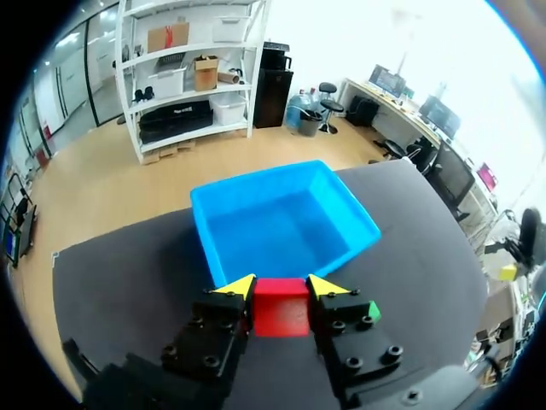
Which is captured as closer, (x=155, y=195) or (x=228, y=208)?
(x=228, y=208)

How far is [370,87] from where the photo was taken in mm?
1915

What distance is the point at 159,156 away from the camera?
4.158 ft

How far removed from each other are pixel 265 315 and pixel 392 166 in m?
0.603

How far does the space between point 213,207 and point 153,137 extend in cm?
149.6

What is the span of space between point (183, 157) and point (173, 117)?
38.3 centimetres

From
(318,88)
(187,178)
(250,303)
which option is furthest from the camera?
(318,88)

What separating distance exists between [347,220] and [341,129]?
237.7 centimetres

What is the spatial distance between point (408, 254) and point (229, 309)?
38.4 cm

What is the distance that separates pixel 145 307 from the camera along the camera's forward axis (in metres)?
0.171

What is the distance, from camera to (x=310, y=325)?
0.279ft

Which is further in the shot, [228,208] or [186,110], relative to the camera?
[186,110]

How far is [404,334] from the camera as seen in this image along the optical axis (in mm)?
200

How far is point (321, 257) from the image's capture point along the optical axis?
0.886 feet

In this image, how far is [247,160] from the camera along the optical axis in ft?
4.763

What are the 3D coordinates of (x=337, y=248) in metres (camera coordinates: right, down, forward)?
(0.093, 0.066, 0.284)

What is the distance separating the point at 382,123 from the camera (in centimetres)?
229.7

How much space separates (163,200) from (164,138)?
0.618 metres

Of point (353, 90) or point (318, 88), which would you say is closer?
point (318, 88)

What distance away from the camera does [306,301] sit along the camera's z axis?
0.292 feet

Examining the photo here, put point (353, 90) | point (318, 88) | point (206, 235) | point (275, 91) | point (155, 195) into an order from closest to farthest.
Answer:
point (206, 235)
point (155, 195)
point (275, 91)
point (318, 88)
point (353, 90)

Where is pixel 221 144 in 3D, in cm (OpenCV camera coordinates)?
(-55.2, -59.4, 152.2)

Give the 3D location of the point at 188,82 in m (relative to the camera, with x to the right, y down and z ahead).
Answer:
(-0.751, -1.031, 1.049)
